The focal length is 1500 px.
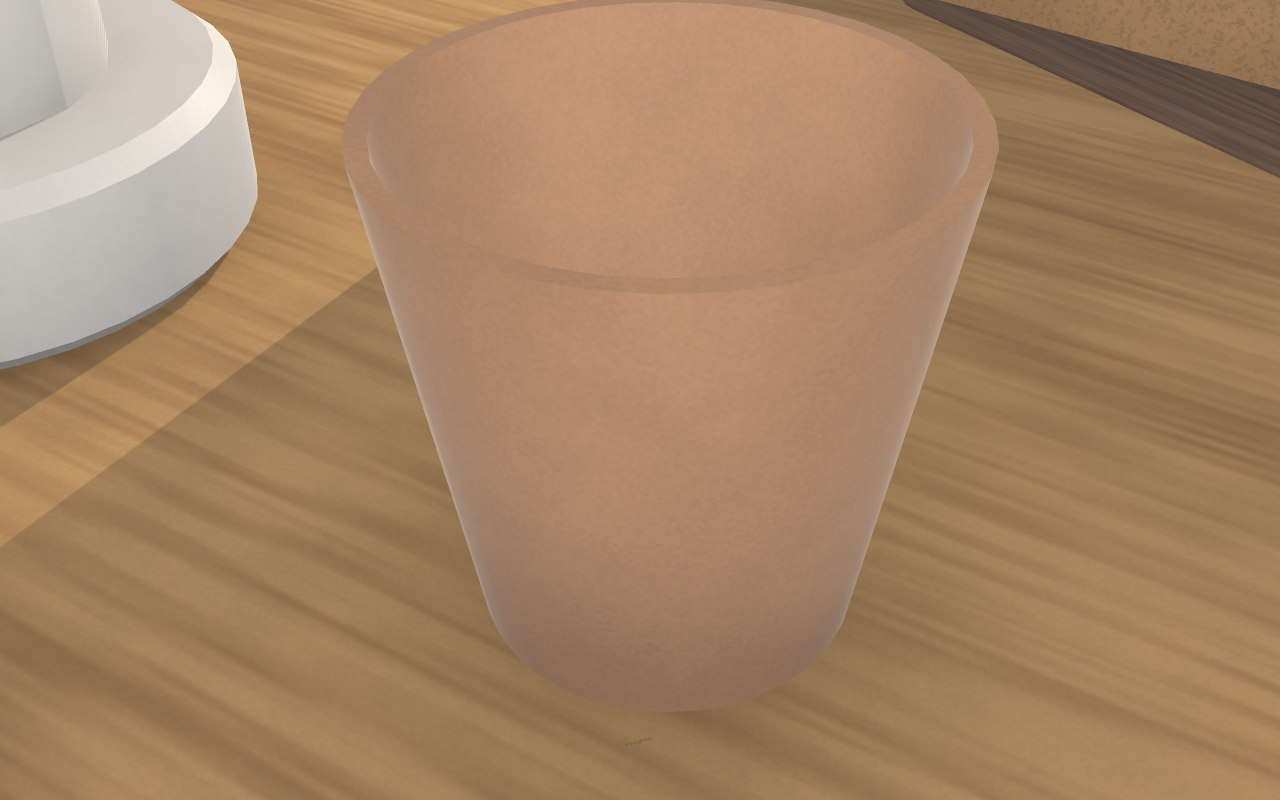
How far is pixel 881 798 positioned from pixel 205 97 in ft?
0.61

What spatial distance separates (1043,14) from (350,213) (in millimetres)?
192

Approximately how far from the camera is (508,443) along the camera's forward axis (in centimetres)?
17.8

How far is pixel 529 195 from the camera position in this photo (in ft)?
0.73

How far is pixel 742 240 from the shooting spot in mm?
230

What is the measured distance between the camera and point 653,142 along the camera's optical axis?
0.738 ft

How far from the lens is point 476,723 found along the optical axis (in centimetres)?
20.8

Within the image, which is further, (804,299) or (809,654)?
(809,654)

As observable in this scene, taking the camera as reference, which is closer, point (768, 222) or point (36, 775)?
point (36, 775)

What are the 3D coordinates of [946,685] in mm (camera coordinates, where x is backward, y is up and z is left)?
(-213, -40, -43)

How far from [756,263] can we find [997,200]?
113 millimetres

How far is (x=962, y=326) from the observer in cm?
28.5

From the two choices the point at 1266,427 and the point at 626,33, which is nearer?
the point at 626,33

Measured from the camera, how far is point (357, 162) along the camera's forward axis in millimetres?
177

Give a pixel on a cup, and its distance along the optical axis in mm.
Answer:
[669, 408], 166 mm

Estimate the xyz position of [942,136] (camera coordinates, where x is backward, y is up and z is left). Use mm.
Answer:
(-194, 34, -39)

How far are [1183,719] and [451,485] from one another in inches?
4.16

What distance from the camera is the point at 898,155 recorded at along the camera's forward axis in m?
0.20
